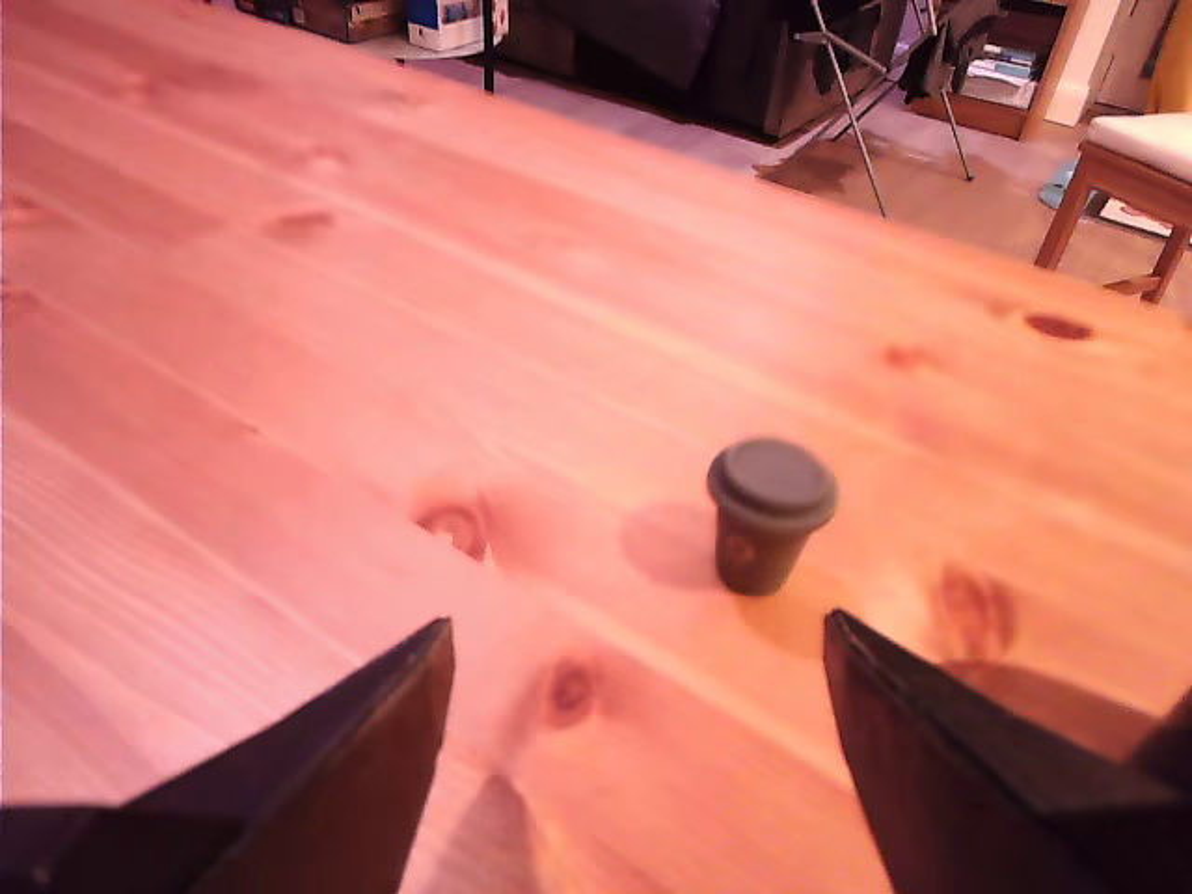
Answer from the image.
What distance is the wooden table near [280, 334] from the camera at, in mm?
345 mm
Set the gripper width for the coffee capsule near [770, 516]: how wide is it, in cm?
3.2 cm
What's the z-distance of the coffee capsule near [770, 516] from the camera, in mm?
227 mm
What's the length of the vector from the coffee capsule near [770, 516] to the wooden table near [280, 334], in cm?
22.2 cm
